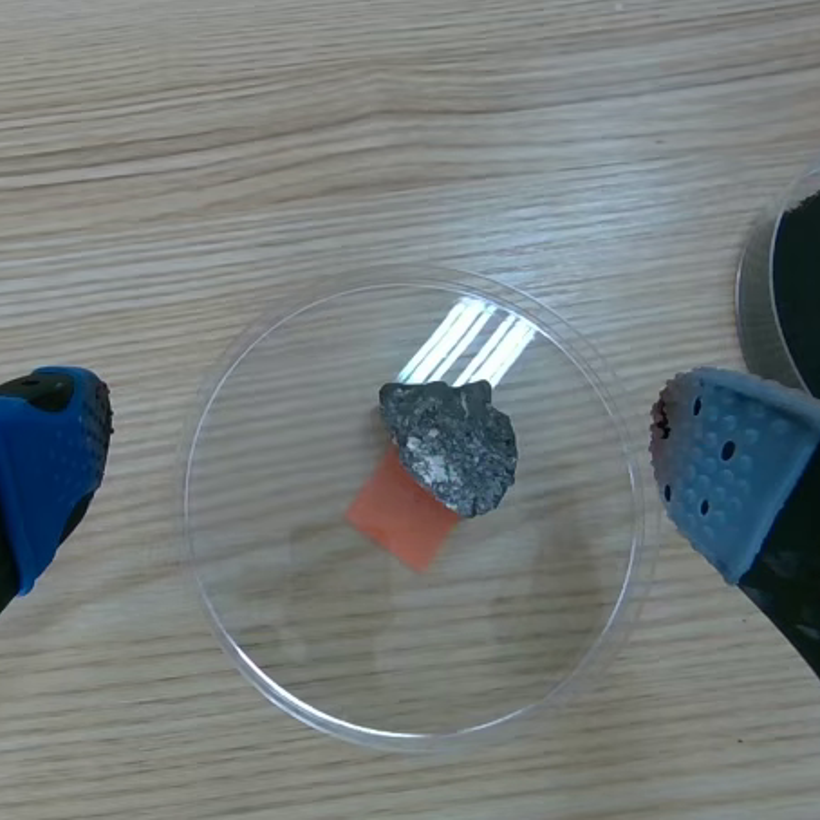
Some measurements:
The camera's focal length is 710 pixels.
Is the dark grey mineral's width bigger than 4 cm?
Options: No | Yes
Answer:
No
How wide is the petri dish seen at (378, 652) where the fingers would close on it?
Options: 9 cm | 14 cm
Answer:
9 cm
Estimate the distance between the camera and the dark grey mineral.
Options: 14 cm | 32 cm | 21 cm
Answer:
14 cm
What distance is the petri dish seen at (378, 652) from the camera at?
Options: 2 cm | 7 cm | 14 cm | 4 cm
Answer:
14 cm
